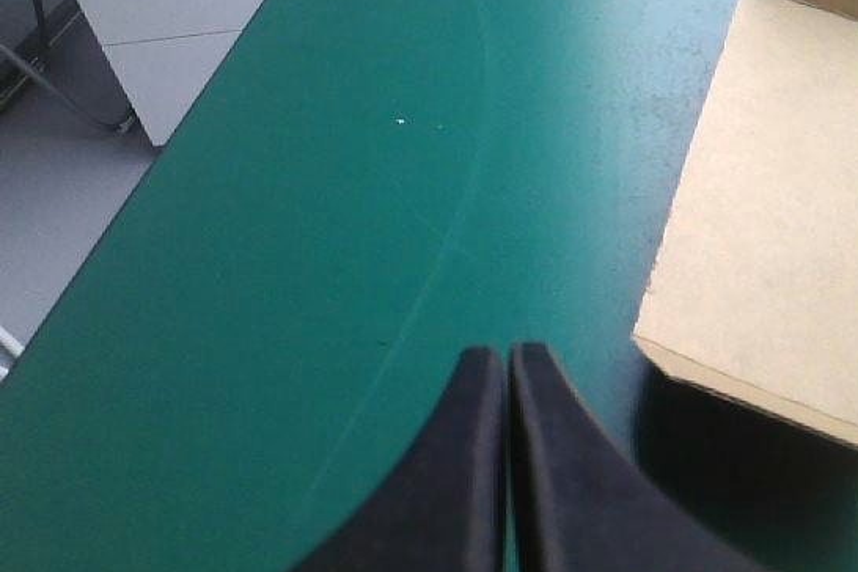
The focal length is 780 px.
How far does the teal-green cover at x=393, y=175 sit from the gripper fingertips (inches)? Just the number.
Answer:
12.6
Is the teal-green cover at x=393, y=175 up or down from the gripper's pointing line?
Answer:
down
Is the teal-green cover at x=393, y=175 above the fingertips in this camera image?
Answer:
yes
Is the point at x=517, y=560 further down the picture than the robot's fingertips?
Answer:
yes
